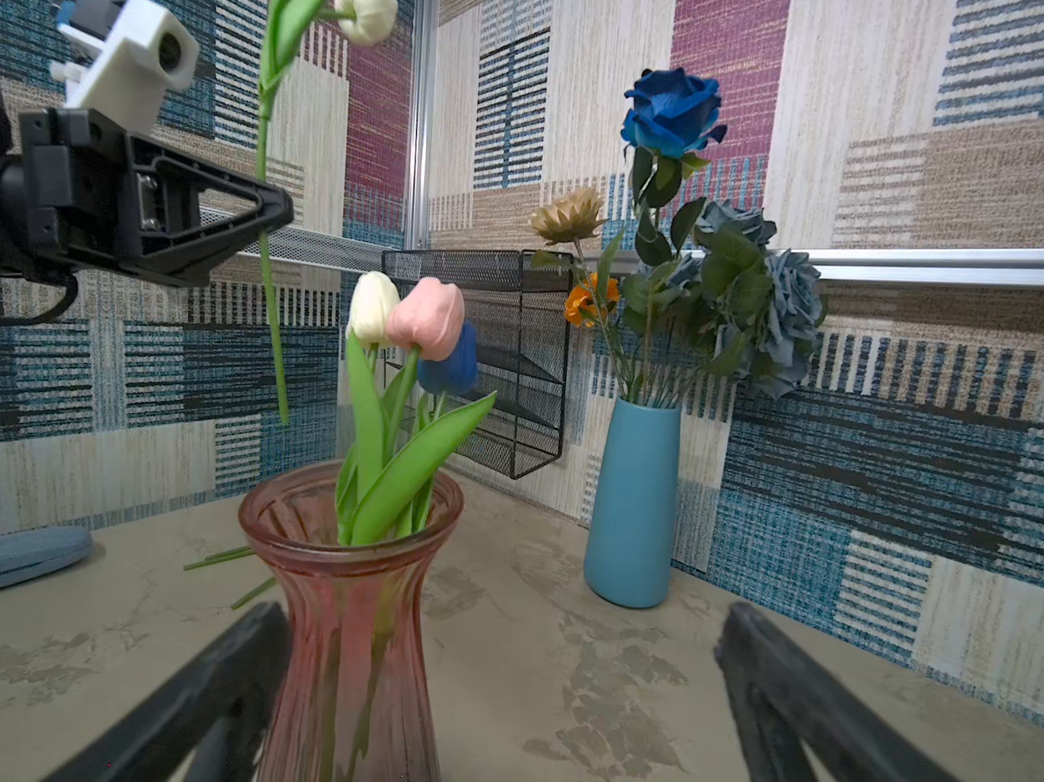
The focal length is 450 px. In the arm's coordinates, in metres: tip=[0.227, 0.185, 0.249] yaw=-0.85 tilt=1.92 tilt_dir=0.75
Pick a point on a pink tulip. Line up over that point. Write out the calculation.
Pink tulip: pixel (424, 324)
Where the gripper would land: below the picture
Gap right in the picture ≈ -0.042 m
Gap up in the picture ≈ 0.137 m
Picture right, in the arm's axes = (cos(yaw), sin(yaw)) = (cos(-0.85), sin(-0.85)) = (0.660, -0.751)
Picture up, in the arm's axes = (-sin(yaw), cos(yaw)) = (0.751, 0.660)
Move = gap right × picture right + gap up × picture up = -0.042 × (0.660, -0.751) + 0.137 × (0.751, 0.660) = (0.075, 0.122) m
New position = tip + move = (0.227, 0.185) + (0.075, 0.122) = (0.302, 0.307) m
Length of the move = √(0.075² + 0.122²) = 0.143 m
Lined up to begin with (within 0.02 m)? 0.143 ≥ 0.02, so no
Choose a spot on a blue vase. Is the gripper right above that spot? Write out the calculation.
Blue vase: pixel (636, 495)
Where the gripper would land: below the picture
Gap right in the picture ≈ 0.160 m
Gap up in the picture ≈ 0.382 m
Picture right, in the arm's axes = (cos(yaw), sin(yaw)) = (cos(-0.85), sin(-0.85)) = (0.660, -0.751)
Picture up, in the arm's axes = (-sin(yaw), cos(yaw)) = (0.751, 0.660)
Move = gap right × picture right + gap up × picture up = 0.160 × (0.660, -0.751) + 0.382 × (0.751, 0.660) = (0.392, 0.132) m
New position = tip + move = (0.227, 0.185) + (0.392, 0.132) = (0.619, 0.317) m
Length of the move = √(0.392² + 0.132²) = 0.414 m
Lined up (within 0.02 m)? 0.414 ≥ 0.02, so no
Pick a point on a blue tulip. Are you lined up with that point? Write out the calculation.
Blue tulip: pixel (450, 377)
Where the gripper would land: below the picture
Gap right in the picture ≈ -0.029 m
Gap up in the picture ≈ 0.164 m
Picture right, in the arm's axes = (cos(yaw), sin(yaw)) = (cos(-0.85), sin(-0.85)) = (0.660, -0.751)
Picture up, in the arm's axes = (-sin(yaw), cos(yaw)) = (0.751, 0.660)
Move = gap right × picture right + gap up × picture up = -0.029 × (0.660, -0.751) + 0.164 × (0.751, 0.660) = (0.104, 0.130) m
New position = tip + move = (0.227, 0.185) + (0.104, 0.130) = (0.331, 0.315) m
Length of the move = √(0.104² + 0.130²) = 0.166 m
Lined up (within 0.02 m)? 0.166 ≥ 0.02, so no
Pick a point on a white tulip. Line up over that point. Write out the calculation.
White tulip: pixel (375, 299)
Where the gripper would land: below the picture
Gap right in the picture ≈ -0.075 m
Gap up in the picture ≈ 0.168 m
Picture right, in the arm's axes = (cos(yaw), sin(yaw)) = (cos(-0.85), sin(-0.85)) = (0.660, -0.751)
Picture up, in the arm's axes = (-sin(yaw), cos(yaw)) = (0.751, 0.660)
Move = gap right × picture right + gap up × picture up = -0.075 × (0.660, -0.751) + 0.168 × (0.751, 0.660) = (0.077, 0.167) m
New position = tip + move = (0.227, 0.185) + (0.077, 0.167) = (0.304, 0.352) m
Length of the move = √(0.077² + 0.167²) = 0.184 m
Lined up to begin with (within 0.02 m)? 0.184 ≥ 0.02, so no
